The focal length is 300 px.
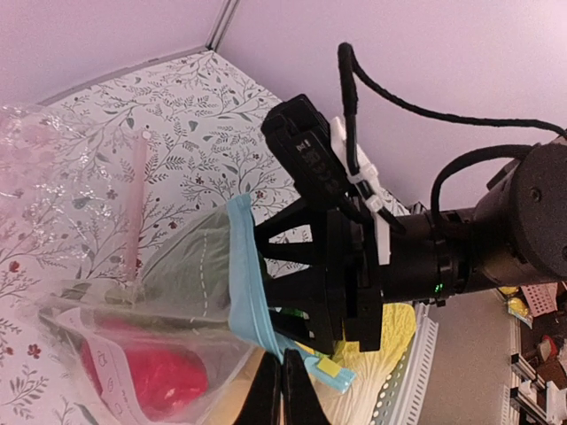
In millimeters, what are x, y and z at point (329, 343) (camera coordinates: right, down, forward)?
(29, 80, 167)

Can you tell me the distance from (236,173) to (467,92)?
0.543 meters

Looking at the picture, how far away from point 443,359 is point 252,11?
940 millimetres

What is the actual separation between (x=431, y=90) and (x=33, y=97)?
81.7 cm

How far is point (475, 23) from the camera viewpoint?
0.468 m

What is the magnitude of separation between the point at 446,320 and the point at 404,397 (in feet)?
0.754

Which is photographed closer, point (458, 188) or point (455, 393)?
point (455, 393)

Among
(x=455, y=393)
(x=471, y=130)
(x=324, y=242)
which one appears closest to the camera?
(x=324, y=242)

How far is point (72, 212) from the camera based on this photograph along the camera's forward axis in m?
0.338

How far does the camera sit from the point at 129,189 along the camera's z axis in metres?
0.400

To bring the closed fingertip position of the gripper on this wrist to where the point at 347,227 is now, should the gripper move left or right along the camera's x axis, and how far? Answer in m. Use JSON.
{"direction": "right", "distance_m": 0.039}

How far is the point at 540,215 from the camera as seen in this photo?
84 millimetres

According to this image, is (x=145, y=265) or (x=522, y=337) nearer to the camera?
(x=145, y=265)

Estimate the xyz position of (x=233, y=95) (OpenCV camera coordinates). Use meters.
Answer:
(-0.108, -0.259, 0.652)

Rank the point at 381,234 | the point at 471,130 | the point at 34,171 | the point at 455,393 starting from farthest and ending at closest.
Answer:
the point at 471,130
the point at 455,393
the point at 34,171
the point at 381,234

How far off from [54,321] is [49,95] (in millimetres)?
403

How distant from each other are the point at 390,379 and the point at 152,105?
60.4 cm

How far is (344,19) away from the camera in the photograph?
602 millimetres

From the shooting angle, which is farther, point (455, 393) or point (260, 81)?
point (260, 81)

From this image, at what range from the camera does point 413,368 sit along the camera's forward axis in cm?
45.3

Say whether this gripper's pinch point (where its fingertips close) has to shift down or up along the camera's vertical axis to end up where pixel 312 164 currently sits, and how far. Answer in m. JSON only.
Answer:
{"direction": "up", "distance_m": 0.071}

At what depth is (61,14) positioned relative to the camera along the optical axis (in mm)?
321

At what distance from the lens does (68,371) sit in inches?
9.41

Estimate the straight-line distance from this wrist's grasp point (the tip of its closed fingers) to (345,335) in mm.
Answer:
78

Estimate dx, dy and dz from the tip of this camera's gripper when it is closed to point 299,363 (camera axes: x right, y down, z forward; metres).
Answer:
(0.005, -0.006, -0.013)

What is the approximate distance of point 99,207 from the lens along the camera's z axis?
363mm

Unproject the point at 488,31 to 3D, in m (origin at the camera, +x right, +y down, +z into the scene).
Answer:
(0.443, -0.378, 0.463)
